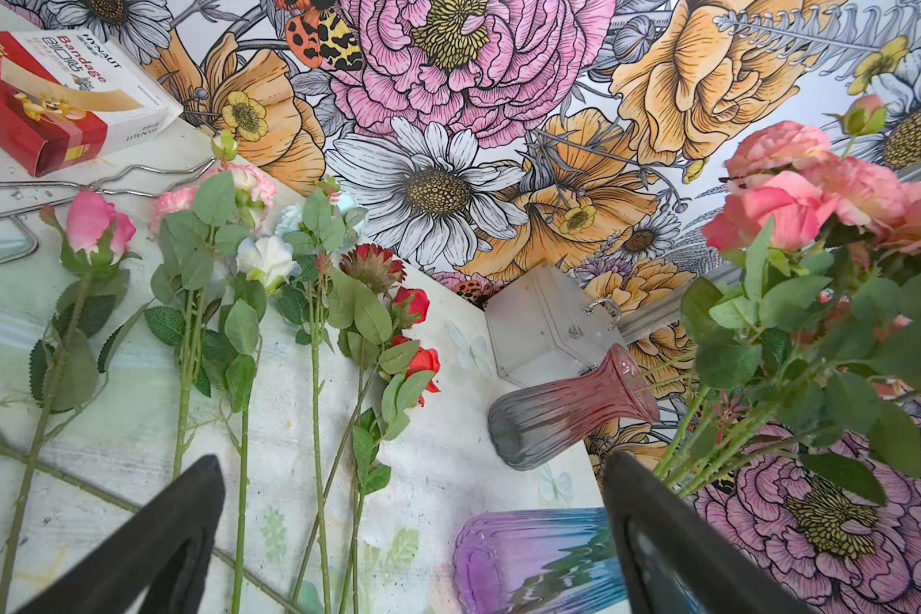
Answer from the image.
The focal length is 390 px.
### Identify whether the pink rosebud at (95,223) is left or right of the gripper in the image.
Pretty sure it's left.

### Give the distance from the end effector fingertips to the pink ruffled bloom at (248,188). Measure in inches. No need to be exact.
Distance is 15 in.

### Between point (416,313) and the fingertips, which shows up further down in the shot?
The fingertips are further down in the shot.

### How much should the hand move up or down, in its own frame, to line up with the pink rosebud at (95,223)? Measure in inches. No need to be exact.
Move 1 in down.

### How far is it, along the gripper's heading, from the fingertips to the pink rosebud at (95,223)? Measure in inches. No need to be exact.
The pink rosebud at (95,223) is 9 in ahead.

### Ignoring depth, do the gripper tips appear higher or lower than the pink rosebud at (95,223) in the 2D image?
In the 2D image, the gripper tips appear lower than the pink rosebud at (95,223).

